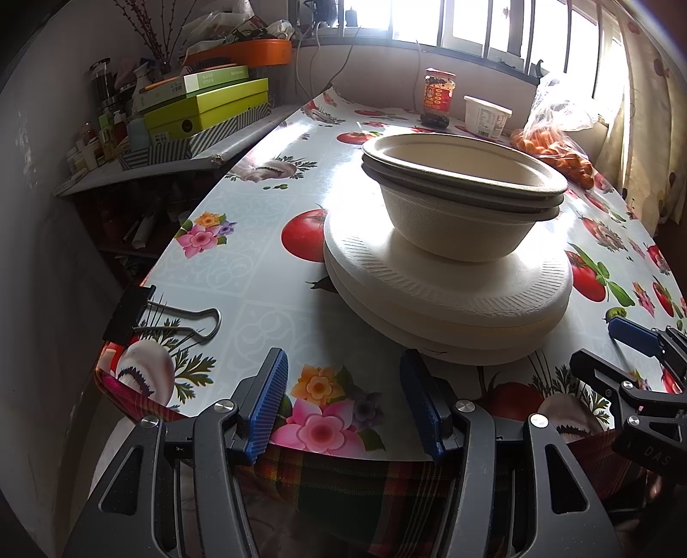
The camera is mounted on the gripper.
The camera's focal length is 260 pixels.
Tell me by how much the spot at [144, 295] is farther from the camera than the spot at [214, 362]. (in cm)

about 2.7 cm

